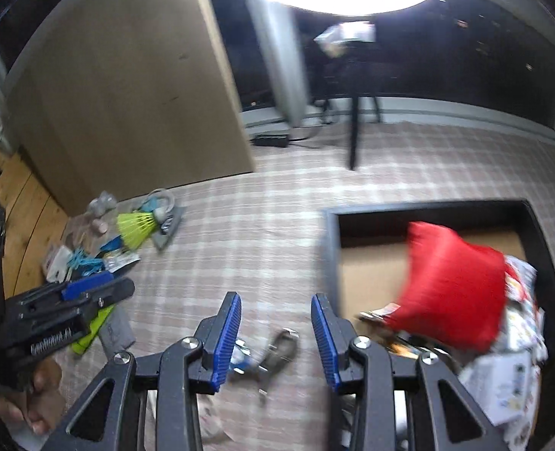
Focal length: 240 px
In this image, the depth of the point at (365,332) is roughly 20.6 centimetres.
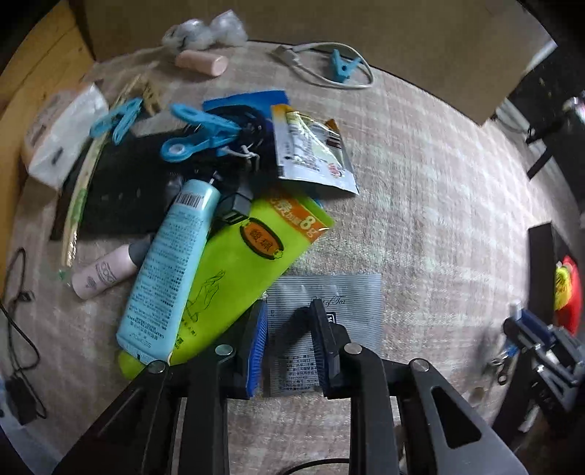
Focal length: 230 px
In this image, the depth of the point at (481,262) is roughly 17.5 centimetres.
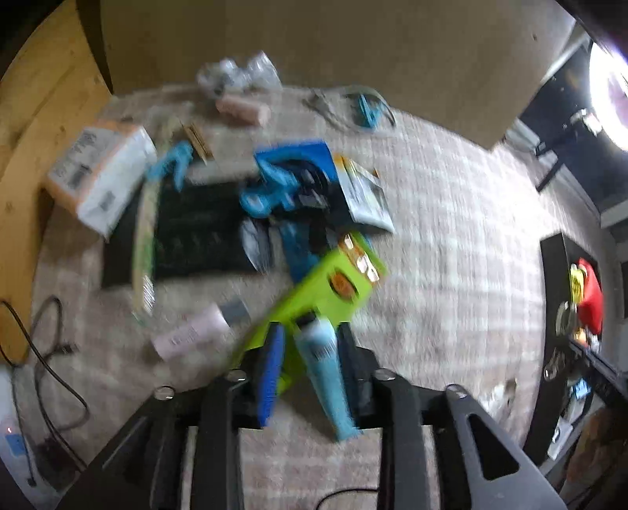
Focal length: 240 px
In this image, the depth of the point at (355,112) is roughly 22.8 centimetres.
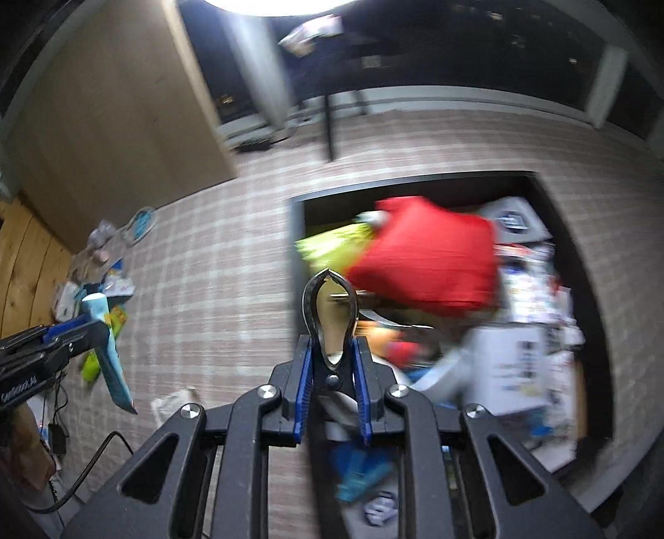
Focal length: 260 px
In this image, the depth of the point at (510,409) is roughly 12.6 centimetres.
